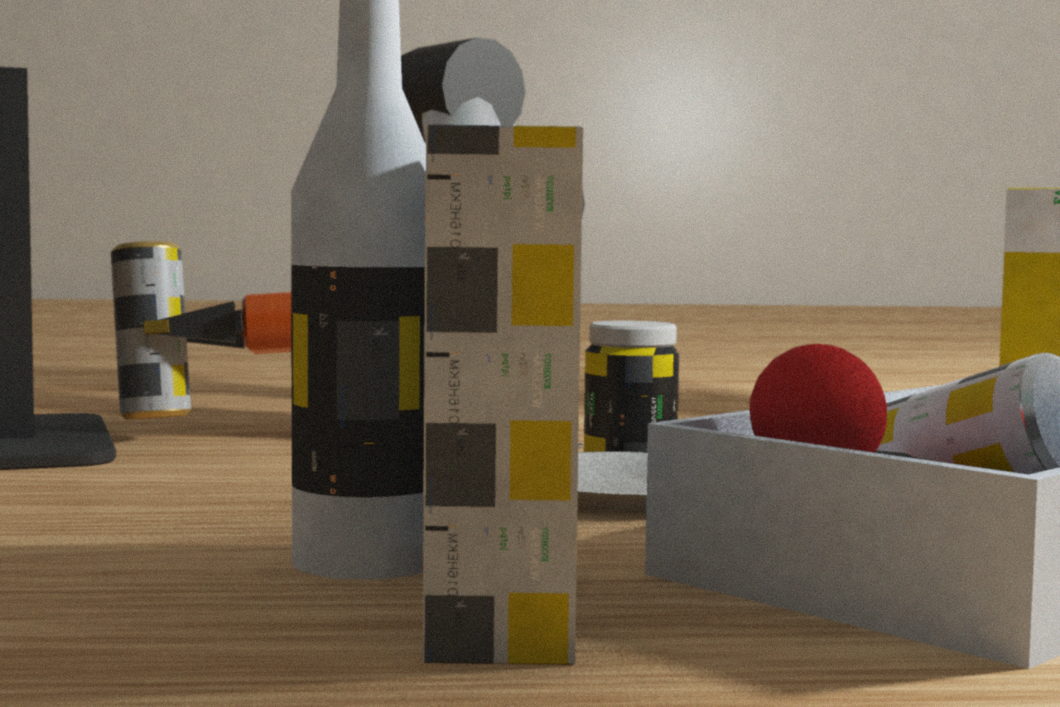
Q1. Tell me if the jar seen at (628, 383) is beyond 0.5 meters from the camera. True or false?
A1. true

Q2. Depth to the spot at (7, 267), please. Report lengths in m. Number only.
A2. 1.028

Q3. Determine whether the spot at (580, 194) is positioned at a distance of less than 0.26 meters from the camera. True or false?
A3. false

